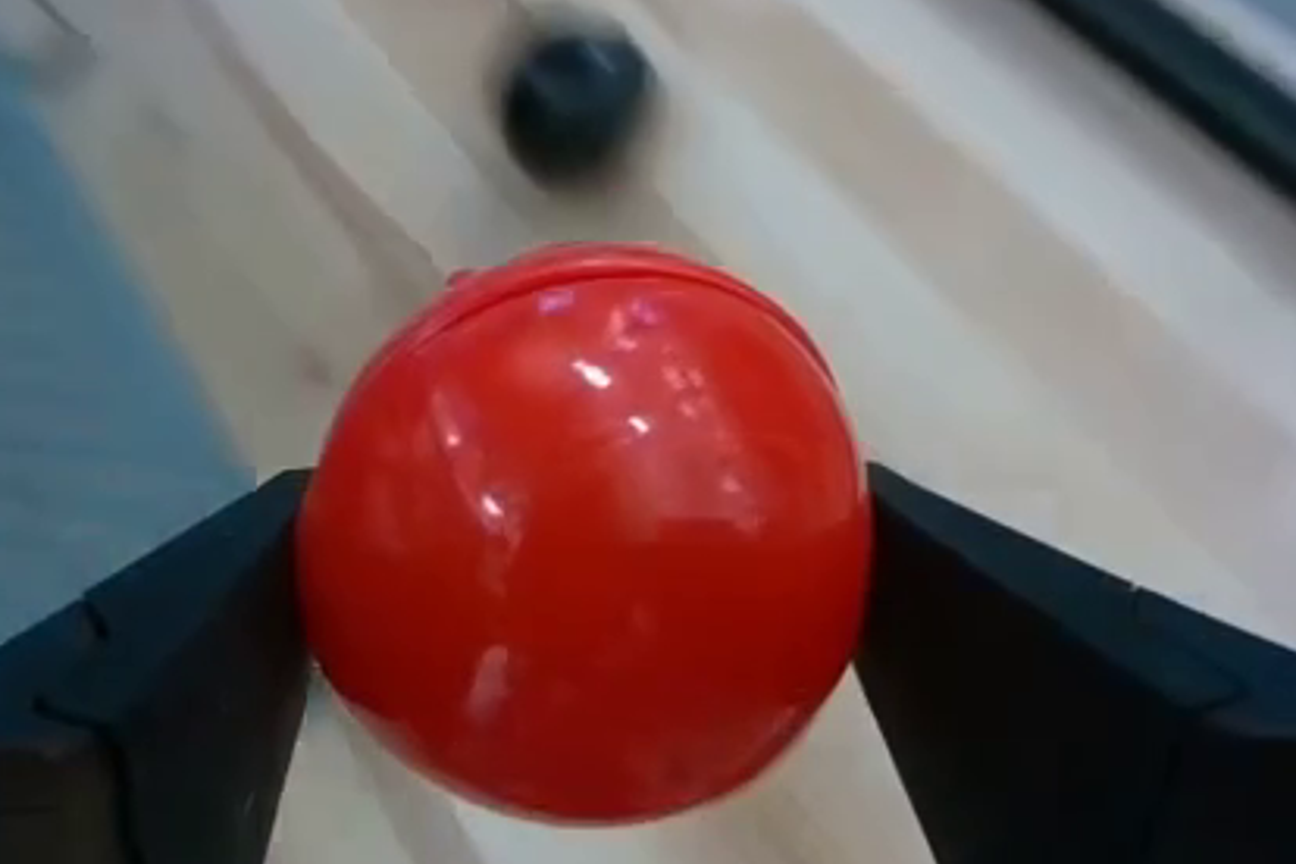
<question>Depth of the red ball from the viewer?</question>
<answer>81 millimeters</answer>
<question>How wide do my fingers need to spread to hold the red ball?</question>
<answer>51 millimeters</answer>
